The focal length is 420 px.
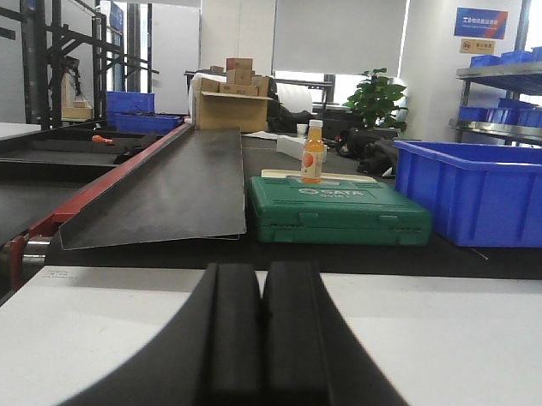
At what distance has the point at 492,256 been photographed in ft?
2.764

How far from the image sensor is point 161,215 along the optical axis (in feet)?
2.715

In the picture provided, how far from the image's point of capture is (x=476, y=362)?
0.551 m

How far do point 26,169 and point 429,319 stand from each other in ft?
4.796

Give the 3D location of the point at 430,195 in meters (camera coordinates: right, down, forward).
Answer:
(0.350, -0.016, 0.945)

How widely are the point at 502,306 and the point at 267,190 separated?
18.24 inches

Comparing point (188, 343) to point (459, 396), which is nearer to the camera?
point (188, 343)

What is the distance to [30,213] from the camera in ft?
3.875

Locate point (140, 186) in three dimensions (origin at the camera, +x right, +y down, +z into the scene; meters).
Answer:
(-0.339, -0.043, 1.093)

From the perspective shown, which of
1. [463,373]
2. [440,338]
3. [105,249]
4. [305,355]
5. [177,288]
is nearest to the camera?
[305,355]

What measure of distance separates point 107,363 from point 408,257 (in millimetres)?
560

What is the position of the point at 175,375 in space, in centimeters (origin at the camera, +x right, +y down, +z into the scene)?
(-1.6, 3.0, 7.4)

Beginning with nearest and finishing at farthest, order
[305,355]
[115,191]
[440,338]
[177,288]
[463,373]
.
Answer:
[305,355]
[463,373]
[440,338]
[177,288]
[115,191]

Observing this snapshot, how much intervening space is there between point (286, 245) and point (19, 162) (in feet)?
3.944

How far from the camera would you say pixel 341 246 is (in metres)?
0.822

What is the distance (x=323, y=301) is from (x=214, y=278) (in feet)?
0.092

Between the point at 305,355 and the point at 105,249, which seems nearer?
the point at 305,355

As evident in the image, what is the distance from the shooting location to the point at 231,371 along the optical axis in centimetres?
7.8

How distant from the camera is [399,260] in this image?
81.2 centimetres

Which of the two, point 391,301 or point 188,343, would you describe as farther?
point 391,301

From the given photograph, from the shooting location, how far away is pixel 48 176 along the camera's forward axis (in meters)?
1.546

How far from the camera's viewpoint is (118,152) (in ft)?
7.245

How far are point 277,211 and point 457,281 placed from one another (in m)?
0.349
